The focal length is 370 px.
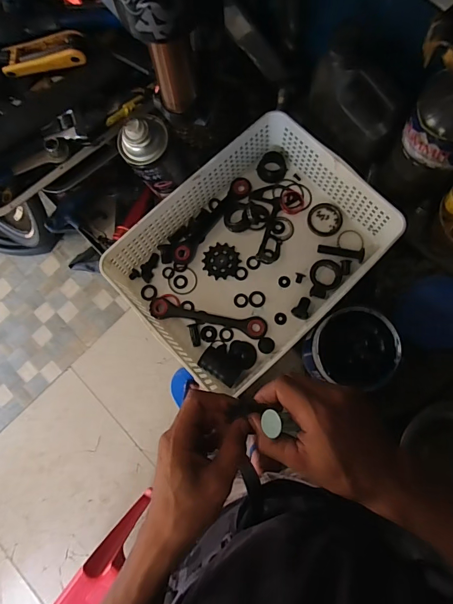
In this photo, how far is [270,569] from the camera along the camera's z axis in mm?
328

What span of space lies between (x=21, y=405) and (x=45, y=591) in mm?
654

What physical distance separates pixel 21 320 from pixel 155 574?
1.42 metres

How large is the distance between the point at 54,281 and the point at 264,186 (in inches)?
48.52

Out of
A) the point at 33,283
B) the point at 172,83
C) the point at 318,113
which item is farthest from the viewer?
the point at 33,283

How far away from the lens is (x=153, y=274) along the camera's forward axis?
0.55 metres

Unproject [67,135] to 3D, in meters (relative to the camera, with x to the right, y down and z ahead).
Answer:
(-0.220, -0.230, 0.515)

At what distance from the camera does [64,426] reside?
139.3 centimetres

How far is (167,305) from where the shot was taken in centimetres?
52.5

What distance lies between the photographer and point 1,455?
4.649 ft

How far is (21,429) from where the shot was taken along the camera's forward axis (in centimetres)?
142.1

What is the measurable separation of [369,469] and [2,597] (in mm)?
1657

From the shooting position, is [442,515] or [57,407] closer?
[442,515]

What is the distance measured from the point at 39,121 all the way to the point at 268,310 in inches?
16.27

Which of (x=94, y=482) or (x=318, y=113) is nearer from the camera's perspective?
(x=318, y=113)

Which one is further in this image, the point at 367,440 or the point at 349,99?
the point at 349,99

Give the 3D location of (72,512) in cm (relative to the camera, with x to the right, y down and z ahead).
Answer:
(-55.4, 76.0, 134.2)

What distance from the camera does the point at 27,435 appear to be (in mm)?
1411

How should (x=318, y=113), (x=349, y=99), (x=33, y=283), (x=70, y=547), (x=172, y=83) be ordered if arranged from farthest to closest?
(x=33, y=283) > (x=70, y=547) > (x=318, y=113) > (x=349, y=99) > (x=172, y=83)

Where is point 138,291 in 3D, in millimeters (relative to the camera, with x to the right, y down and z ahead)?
(-130, -15, 550)

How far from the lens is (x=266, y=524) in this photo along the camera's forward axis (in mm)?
416

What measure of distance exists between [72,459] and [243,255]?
3.935 feet

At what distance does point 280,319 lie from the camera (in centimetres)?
52.5
